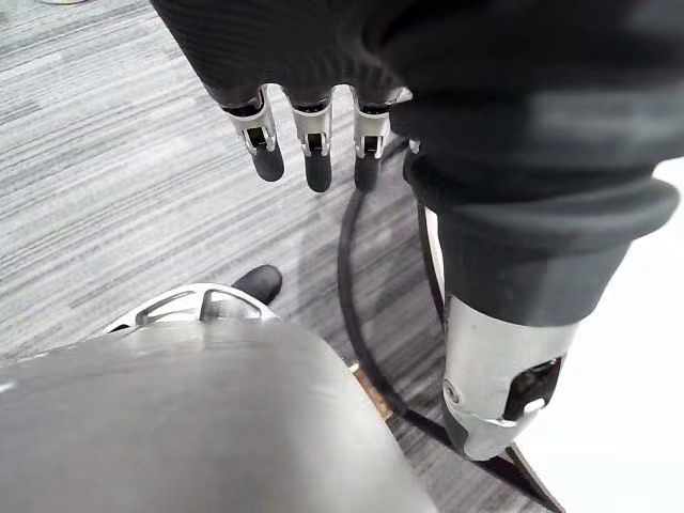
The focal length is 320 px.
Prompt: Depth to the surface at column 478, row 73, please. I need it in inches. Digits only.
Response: 1.9

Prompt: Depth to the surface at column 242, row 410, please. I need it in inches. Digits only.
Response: 5.1

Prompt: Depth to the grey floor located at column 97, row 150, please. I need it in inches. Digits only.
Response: 21.9

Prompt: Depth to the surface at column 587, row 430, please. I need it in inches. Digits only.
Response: 7.7

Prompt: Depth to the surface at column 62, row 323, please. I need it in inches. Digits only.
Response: 19.8

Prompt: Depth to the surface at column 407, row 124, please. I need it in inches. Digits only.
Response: 2.6

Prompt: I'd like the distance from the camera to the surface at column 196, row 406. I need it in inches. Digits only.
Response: 5.3

